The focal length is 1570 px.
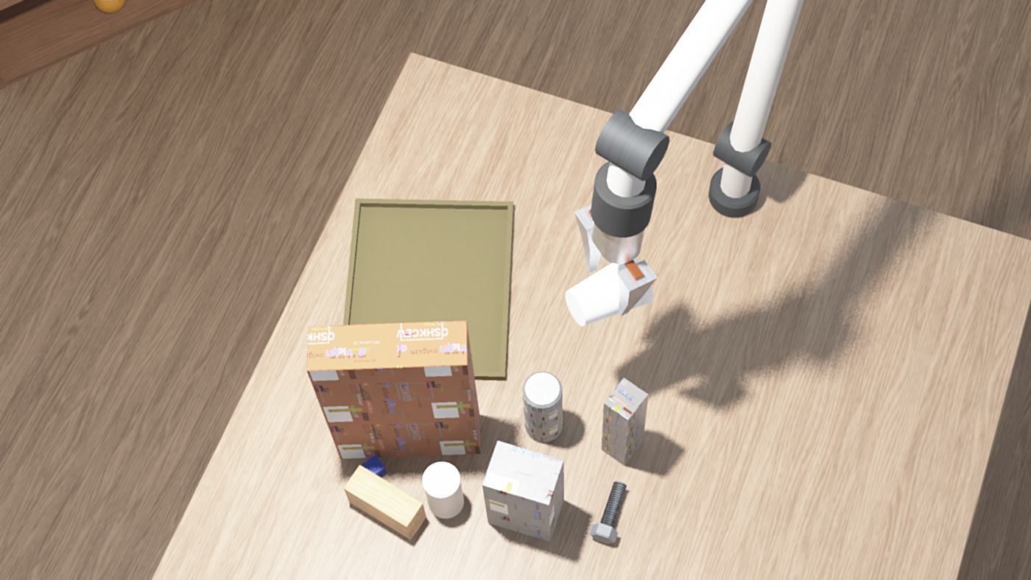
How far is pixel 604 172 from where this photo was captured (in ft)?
5.897

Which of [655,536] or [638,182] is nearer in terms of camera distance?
[638,182]

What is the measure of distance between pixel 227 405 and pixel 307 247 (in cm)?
36.8

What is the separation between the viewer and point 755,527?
6.946ft

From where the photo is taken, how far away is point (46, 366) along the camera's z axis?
3.074m

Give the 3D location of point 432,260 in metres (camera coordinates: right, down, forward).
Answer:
(-0.122, -0.043, 2.308)

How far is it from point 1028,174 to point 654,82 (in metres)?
1.716

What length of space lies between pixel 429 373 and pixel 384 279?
408mm

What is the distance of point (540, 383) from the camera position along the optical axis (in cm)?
207.5

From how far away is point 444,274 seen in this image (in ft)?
7.540

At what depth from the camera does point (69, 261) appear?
317.6 centimetres

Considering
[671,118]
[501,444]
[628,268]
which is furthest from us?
[501,444]

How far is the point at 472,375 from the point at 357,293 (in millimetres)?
336

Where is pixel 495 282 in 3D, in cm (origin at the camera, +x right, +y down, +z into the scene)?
(-2.9, -1.1, 229.0)

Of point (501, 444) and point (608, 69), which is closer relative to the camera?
point (501, 444)

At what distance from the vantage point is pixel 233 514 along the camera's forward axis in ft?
7.050

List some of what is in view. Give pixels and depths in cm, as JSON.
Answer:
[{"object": "box", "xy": [523, 491], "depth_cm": 198.4}, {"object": "cylinder", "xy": [443, 489], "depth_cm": 206.1}]

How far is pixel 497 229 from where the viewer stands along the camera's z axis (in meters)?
2.328
